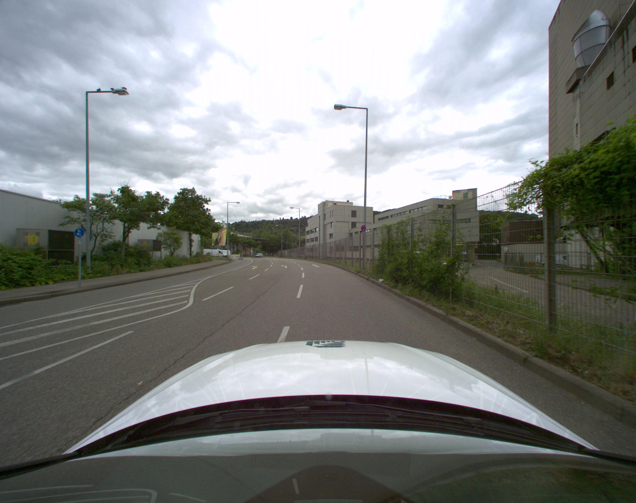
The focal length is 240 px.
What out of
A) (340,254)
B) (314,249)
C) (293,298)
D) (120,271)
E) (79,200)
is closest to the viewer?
(293,298)

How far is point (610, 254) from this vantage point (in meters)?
2.65

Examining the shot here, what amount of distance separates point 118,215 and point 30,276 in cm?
641

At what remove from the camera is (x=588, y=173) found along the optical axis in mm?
2819

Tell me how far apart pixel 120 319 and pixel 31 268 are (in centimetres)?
1115

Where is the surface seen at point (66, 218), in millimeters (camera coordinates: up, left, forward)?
(2070, 17064, 15858)

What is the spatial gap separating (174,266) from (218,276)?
1032 centimetres

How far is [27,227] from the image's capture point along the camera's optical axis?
13.4 meters

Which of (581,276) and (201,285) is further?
(201,285)

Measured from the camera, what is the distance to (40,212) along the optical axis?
14.1 metres

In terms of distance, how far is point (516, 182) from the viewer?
12.8 ft

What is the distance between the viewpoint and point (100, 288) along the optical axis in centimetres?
1147

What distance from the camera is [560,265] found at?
3.29 m

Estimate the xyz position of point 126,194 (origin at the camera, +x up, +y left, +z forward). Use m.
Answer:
(3.96, 14.21, 17.24)

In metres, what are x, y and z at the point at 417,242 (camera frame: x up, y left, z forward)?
(0.26, -3.14, 7.89)

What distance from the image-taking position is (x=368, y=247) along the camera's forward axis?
1457 centimetres

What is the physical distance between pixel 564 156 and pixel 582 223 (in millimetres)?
888

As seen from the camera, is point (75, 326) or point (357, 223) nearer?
point (75, 326)

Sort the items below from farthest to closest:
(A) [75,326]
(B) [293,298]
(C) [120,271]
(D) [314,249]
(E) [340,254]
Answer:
1. (D) [314,249]
2. (E) [340,254]
3. (C) [120,271]
4. (B) [293,298]
5. (A) [75,326]

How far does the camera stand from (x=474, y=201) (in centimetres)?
512

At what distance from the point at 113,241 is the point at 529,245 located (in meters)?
25.4

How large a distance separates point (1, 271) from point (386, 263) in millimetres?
16567
